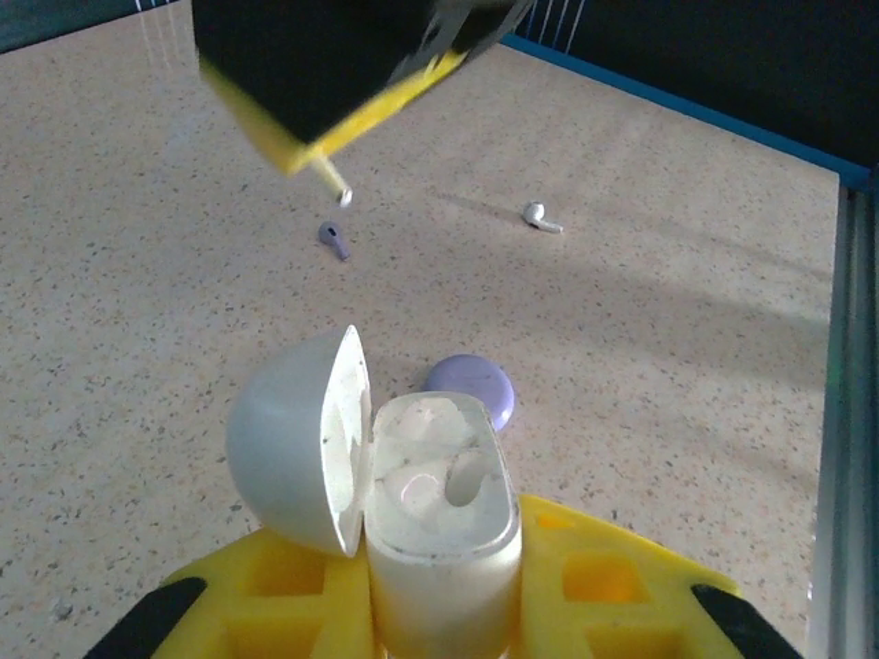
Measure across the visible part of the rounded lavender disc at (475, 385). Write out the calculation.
True size ~ 4.7 cm
Edges: (437, 364), (512, 406)
Size in pixels = sqrt((512 - 437)**2 + (406 - 364)**2) = 86 px
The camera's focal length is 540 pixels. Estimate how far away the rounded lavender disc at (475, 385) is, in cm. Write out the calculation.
Depth = focal length * true size / size in pixels = 540 * 4.7 / 86 = 29.5 cm
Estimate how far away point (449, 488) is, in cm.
7.5
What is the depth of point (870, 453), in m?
0.33
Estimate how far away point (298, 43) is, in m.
0.12
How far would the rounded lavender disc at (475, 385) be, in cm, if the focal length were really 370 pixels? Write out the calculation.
Depth = focal length * true size / size in pixels = 370 * 4.7 / 86 = 20.2 cm
